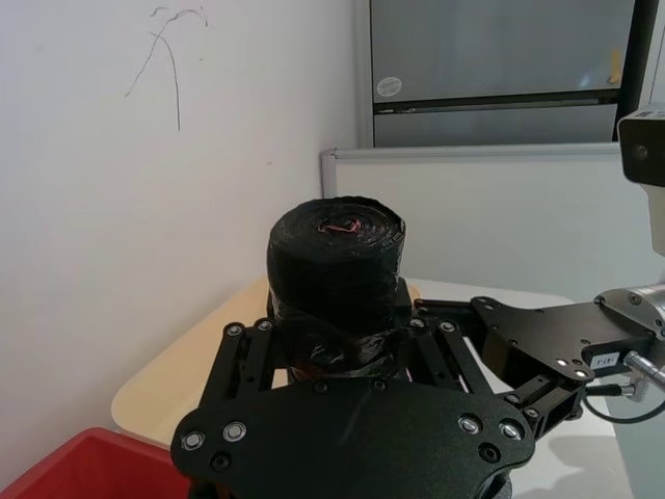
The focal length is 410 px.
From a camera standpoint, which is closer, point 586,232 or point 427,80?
point 586,232

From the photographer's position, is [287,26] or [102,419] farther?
[287,26]

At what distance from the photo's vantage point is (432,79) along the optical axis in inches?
44.57

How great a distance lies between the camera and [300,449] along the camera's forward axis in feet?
0.36

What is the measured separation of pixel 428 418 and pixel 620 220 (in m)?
0.89

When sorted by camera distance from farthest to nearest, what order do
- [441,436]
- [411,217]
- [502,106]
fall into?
[502,106] → [411,217] → [441,436]

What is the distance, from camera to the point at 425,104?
116.0 cm

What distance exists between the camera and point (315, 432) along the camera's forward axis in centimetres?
11.5

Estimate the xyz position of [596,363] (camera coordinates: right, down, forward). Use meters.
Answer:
(0.154, 0.065, 0.234)

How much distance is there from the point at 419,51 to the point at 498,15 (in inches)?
8.28

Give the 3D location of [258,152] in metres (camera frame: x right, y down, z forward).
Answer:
(-0.123, -0.168, 0.693)

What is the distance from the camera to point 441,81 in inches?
44.43

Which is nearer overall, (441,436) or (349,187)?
(441,436)

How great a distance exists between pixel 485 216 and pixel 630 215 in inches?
10.67

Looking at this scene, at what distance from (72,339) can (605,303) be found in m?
0.47

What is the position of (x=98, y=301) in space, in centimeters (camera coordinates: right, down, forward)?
(-24.7, 5.4, 43.1)

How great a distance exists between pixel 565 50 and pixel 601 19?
0.09m

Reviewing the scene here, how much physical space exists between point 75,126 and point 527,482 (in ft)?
1.89

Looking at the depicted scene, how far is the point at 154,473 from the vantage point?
35.3 cm

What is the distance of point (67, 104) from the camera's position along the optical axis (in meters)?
0.37

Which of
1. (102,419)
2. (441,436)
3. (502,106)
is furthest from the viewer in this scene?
(502,106)

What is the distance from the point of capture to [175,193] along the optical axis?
0.52m

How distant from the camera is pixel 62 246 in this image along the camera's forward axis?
1.269 ft
